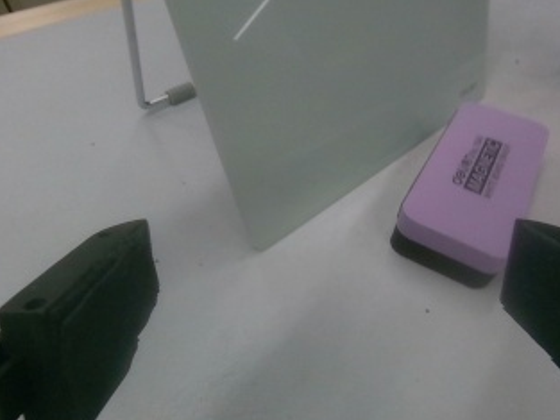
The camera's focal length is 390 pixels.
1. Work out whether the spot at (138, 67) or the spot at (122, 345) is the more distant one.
the spot at (138, 67)
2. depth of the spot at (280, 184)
~0.185 m
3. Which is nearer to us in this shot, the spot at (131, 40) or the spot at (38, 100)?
the spot at (131, 40)
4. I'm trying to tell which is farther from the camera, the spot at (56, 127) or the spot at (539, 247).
the spot at (56, 127)
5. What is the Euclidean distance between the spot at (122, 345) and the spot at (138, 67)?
~0.203 m
